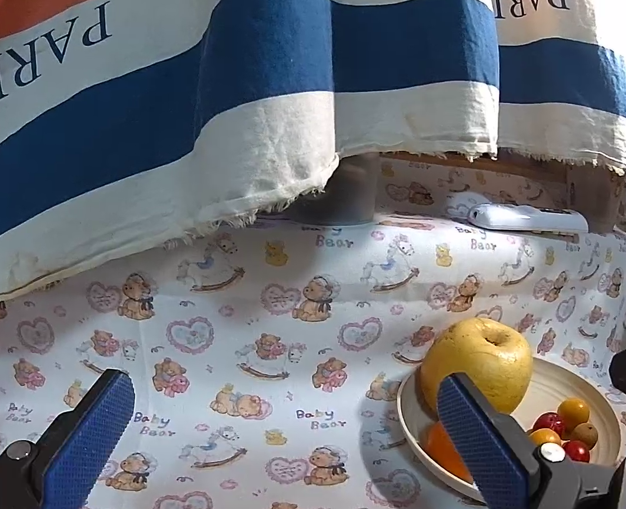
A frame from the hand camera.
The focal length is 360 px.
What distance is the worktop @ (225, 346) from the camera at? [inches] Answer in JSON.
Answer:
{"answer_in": 10.5}
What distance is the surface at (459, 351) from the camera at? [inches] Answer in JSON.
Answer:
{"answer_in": 9.2}
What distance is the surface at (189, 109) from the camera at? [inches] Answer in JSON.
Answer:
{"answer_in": 7.2}
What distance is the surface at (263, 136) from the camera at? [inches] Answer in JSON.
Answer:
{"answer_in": 5.9}
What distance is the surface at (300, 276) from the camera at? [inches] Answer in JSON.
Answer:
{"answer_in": 10.2}
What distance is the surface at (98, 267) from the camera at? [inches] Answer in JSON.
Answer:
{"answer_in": 8.9}
